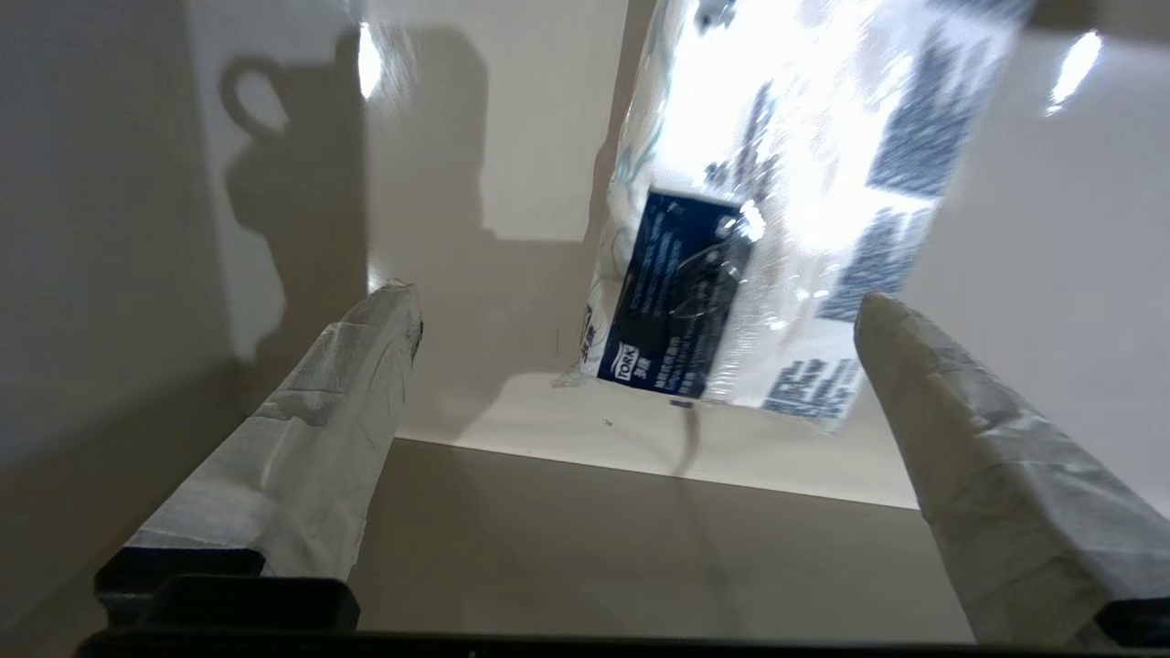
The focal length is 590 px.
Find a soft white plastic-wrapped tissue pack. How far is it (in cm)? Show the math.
Position in the image: (810, 99)
Edge pixels: (619, 149), (932, 214)
Size in pixels = sqrt((932 - 619)^2 + (214 - 149)^2) = 320 px
Real size ≈ 10.4 cm
Depth = focal length * real size / size in pixels = 590 * 10.4 / 320 = 19.2 cm
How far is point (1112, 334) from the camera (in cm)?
23.4
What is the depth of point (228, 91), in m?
0.22
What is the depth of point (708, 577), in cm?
23.1
